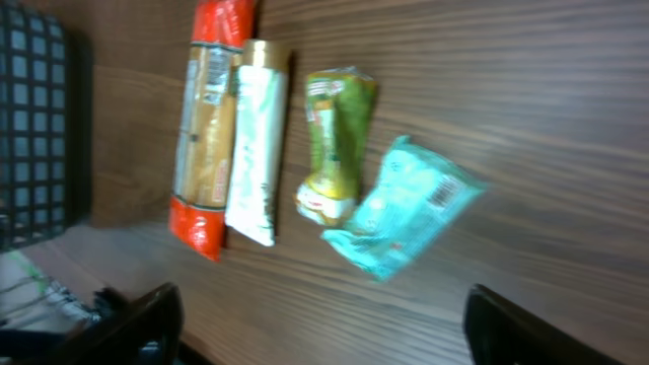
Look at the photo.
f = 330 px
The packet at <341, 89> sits 273 mm from the camera.
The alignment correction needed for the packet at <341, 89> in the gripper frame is 15 mm to the right and 27 mm up.
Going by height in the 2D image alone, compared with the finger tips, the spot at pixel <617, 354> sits lower.
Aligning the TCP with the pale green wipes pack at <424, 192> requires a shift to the right.
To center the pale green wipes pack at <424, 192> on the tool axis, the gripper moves 83 mm to the right and 49 mm down.
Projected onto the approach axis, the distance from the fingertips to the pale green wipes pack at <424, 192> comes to 171 mm.
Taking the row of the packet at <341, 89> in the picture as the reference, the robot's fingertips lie below it.
